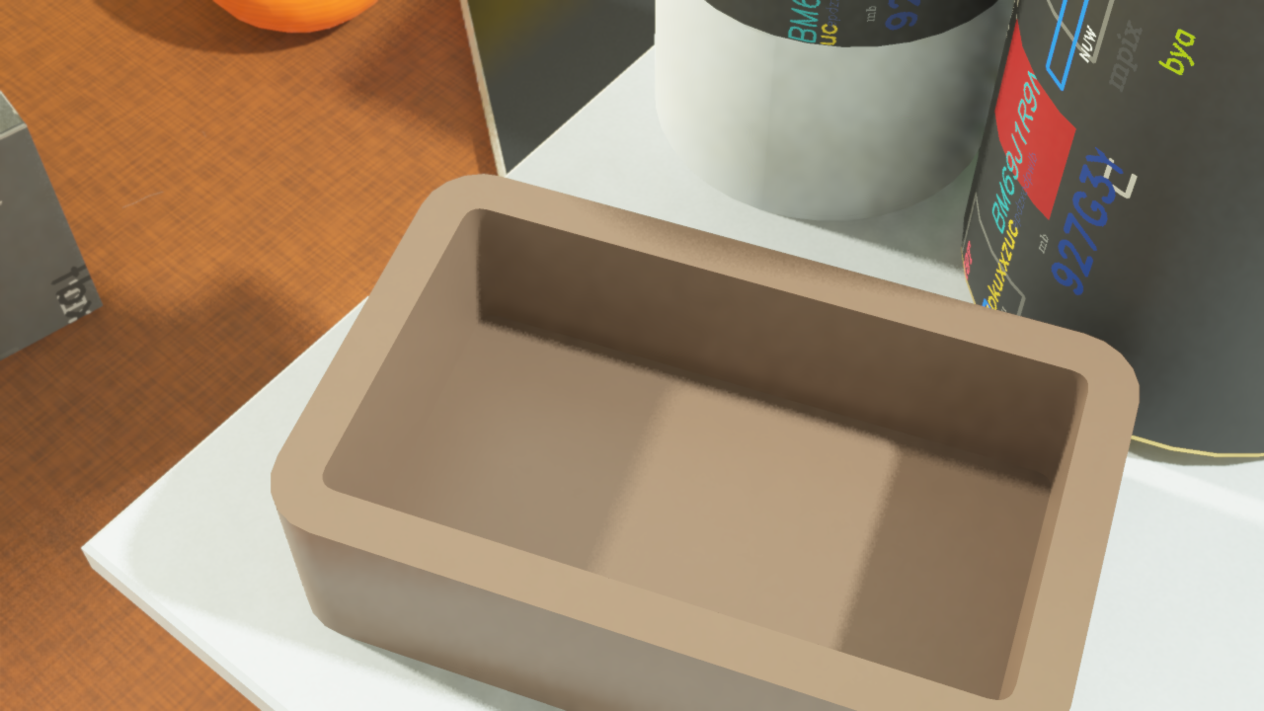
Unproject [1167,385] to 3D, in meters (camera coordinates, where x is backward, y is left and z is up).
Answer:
(-0.241, -0.077, -0.004)

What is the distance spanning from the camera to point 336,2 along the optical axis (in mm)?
541

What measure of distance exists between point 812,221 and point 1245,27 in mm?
103

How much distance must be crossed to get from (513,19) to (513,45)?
0.01 m

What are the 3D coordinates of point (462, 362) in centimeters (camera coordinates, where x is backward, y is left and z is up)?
(-26.4, 2.7, -0.1)

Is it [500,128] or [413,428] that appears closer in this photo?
[413,428]

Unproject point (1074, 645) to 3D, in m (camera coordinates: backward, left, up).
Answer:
(-0.206, -0.054, -0.036)

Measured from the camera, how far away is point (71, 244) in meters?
0.48

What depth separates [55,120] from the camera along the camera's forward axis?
55.0 cm

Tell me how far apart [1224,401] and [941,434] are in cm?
4.1

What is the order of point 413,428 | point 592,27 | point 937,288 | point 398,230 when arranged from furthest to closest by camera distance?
1. point 592,27
2. point 398,230
3. point 937,288
4. point 413,428

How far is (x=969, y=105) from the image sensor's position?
0.901ft

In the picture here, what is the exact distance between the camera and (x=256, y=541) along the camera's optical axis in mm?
249

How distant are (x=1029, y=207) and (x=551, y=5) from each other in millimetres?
352

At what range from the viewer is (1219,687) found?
0.23 metres

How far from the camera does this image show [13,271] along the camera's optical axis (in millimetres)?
472

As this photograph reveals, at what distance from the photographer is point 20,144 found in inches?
17.47

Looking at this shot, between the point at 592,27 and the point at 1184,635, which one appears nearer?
the point at 1184,635

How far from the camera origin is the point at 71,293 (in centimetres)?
49.2

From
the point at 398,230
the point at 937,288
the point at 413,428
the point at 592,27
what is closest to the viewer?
the point at 413,428

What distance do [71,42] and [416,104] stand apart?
0.12 m

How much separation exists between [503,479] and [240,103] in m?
0.34
